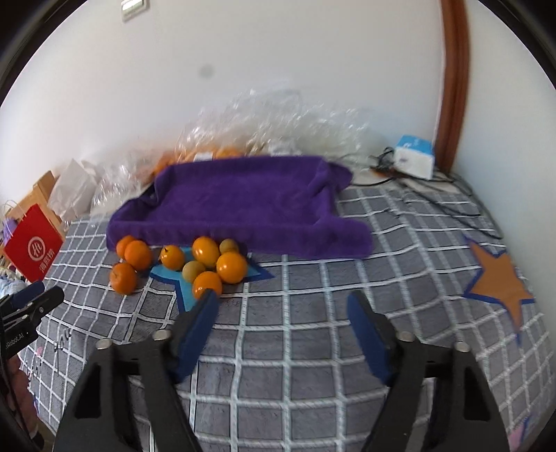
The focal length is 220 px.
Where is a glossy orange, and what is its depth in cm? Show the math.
Pixel: (230, 264)
Endpoints: (220, 256), (243, 278)
Apparent size = sqrt((243 - 220)**2 + (278 - 256)**2) = 32 px
Physical size ~ 3.4 cm
Depth = focal length * physical size / apparent size = 220 * 3.4 / 32 = 23.4 cm
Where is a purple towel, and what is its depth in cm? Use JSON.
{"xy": [273, 204], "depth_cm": 32.3}
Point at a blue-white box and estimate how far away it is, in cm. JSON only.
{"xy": [414, 156], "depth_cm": 36.2}
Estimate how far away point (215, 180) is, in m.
0.399
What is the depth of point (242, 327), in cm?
19.1
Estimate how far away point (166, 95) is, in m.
0.410
